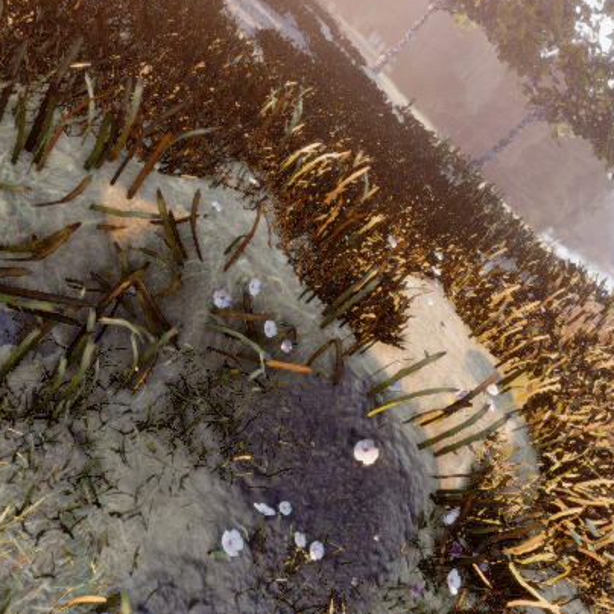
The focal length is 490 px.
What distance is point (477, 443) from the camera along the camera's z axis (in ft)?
24.6

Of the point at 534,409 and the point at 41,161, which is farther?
the point at 534,409

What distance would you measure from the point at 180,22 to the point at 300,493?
371 inches

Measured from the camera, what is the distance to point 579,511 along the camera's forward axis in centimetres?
788

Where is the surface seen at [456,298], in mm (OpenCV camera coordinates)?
(3323, -149, 10876)

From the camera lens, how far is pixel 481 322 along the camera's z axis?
1047cm

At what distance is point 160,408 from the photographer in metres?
5.06

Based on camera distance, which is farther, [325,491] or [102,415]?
[325,491]

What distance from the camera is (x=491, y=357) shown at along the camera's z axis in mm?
10192

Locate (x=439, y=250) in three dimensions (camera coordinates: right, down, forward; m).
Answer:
(3.19, -1.32, 11.85)

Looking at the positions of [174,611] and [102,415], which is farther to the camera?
[102,415]

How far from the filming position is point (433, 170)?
795 inches

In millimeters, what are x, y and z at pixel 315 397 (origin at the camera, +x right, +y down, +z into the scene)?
(100, 1094, 5732)

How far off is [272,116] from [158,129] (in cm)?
213

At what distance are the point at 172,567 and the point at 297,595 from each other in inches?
55.6

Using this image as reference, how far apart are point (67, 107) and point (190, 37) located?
4.87m

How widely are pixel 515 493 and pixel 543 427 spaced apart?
1.85 m

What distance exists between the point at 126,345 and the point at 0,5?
3.76 metres

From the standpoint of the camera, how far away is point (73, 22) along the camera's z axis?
627 centimetres

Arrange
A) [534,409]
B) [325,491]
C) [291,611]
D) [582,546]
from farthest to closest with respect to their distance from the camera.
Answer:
[534,409] > [582,546] > [325,491] > [291,611]

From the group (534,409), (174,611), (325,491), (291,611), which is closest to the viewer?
(174,611)

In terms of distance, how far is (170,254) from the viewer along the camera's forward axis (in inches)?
221

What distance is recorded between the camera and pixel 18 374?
436 centimetres
